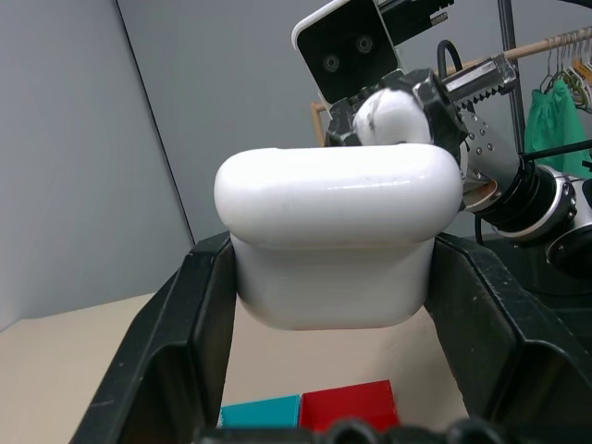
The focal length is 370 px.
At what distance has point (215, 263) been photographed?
0.262 feet

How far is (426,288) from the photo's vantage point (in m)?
0.091

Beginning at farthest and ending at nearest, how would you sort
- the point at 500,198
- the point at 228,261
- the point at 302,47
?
1. the point at 500,198
2. the point at 302,47
3. the point at 228,261

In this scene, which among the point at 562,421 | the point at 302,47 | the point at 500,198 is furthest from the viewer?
the point at 500,198

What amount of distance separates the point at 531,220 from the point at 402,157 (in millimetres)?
273

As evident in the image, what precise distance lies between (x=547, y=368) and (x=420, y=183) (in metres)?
0.038

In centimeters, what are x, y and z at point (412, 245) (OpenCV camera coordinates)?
(2.7, 0.5, 8.3)

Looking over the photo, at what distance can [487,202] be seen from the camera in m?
0.280

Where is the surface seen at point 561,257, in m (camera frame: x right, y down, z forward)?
(0.220, 0.028, 0.296)

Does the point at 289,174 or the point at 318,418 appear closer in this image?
the point at 289,174

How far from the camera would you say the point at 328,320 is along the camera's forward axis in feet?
0.305

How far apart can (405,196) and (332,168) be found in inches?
0.60

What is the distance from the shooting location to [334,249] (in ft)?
0.273

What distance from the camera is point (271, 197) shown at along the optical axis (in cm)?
7.1

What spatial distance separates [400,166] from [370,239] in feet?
0.052

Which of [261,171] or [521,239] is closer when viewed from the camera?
[261,171]

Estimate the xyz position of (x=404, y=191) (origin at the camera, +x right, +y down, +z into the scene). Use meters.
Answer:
(0.021, -0.006, 0.071)

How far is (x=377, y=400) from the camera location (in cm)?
28.6

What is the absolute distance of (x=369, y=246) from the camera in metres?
0.078

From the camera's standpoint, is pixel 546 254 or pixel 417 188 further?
pixel 546 254

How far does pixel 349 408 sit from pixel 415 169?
27.0 centimetres

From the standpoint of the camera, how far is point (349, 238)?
0.075 metres

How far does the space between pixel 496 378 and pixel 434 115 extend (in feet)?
0.230
